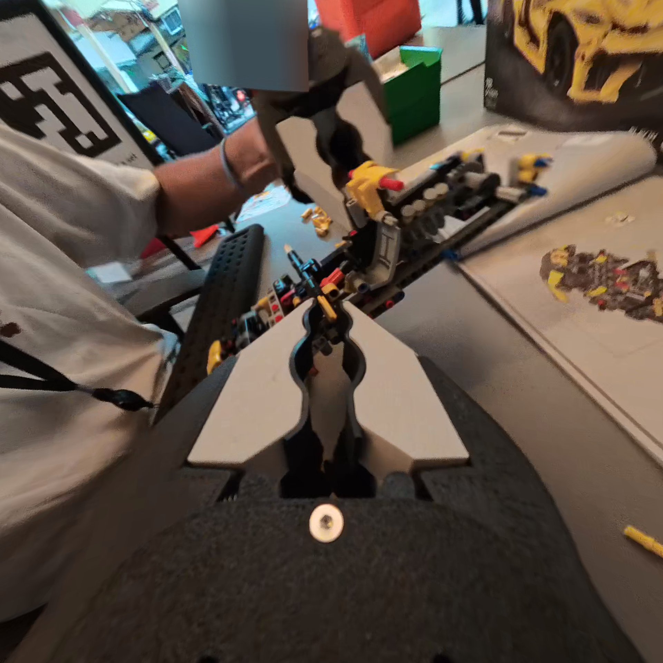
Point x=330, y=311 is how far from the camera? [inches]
Roughly 5.7 inches.

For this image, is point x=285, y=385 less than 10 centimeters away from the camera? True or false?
True

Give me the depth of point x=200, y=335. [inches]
About 14.4 inches.

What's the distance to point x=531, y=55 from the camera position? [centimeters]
About 36.1 centimeters.

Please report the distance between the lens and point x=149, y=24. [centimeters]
Looks like 452.3 centimeters.

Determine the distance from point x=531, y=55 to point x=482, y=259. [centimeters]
Roughly 31.4 centimeters in a straight line.

